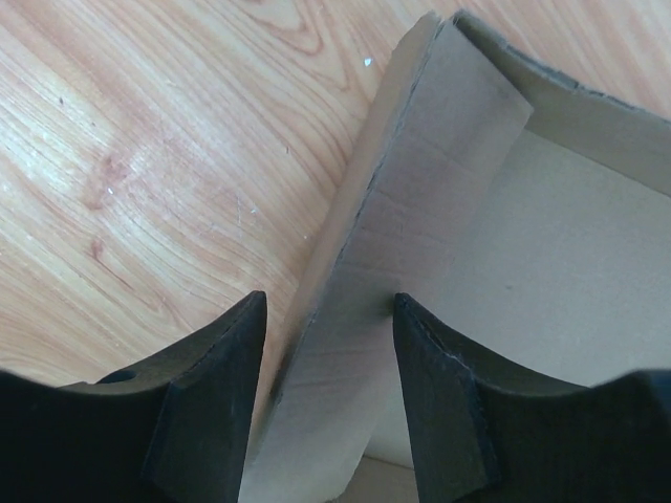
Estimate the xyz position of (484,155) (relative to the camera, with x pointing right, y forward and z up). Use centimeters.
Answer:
(5.5, 14.6, 3.4)

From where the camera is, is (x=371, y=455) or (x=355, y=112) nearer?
(x=355, y=112)

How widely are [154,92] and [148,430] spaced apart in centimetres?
14.2

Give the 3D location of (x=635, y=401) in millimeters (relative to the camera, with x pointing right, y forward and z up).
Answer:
(27, 35, -13)

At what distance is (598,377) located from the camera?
216mm

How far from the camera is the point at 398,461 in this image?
0.698 feet

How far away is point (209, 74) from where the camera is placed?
16.2cm

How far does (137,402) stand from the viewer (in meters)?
0.058

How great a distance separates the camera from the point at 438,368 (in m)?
0.091

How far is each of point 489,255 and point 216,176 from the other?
0.129 meters

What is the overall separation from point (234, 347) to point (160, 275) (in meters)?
0.092

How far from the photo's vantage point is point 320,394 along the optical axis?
0.150 metres

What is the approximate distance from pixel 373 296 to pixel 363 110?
0.080 metres

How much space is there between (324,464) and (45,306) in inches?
5.45

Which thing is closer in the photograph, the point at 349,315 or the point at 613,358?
the point at 349,315

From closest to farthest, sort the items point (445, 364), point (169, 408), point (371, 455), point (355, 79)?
point (169, 408)
point (445, 364)
point (355, 79)
point (371, 455)

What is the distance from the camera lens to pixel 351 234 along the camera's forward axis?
12.4 centimetres

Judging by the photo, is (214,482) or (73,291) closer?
(214,482)

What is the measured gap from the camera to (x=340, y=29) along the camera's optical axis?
16.3cm

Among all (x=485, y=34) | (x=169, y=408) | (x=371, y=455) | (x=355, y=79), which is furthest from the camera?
(x=371, y=455)

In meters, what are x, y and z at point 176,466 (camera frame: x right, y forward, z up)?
(-0.027, 0.070, -0.038)

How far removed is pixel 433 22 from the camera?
110 millimetres

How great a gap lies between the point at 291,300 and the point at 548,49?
15.5 centimetres
